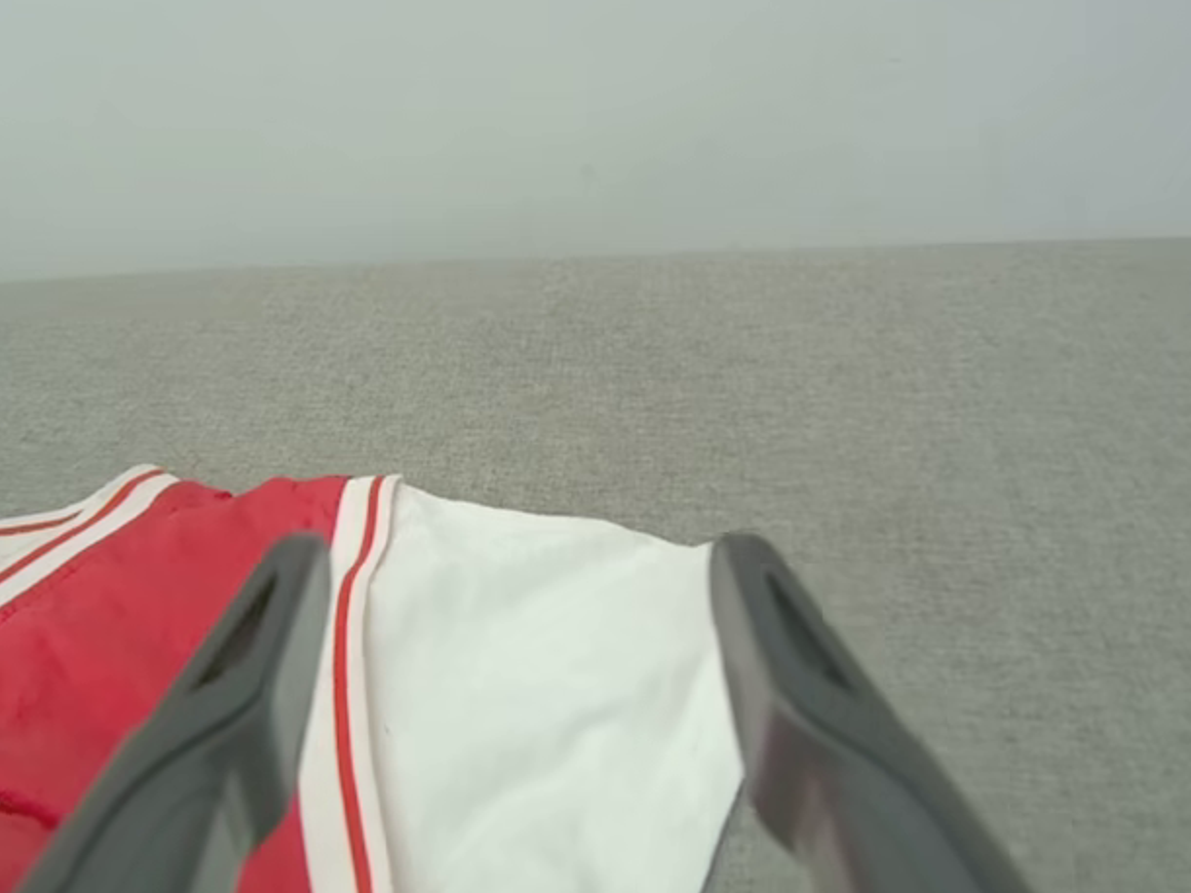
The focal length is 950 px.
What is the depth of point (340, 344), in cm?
38.9
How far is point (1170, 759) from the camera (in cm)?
21.2
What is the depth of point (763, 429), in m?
0.312
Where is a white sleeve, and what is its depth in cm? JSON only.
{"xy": [540, 646], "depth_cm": 24.6}
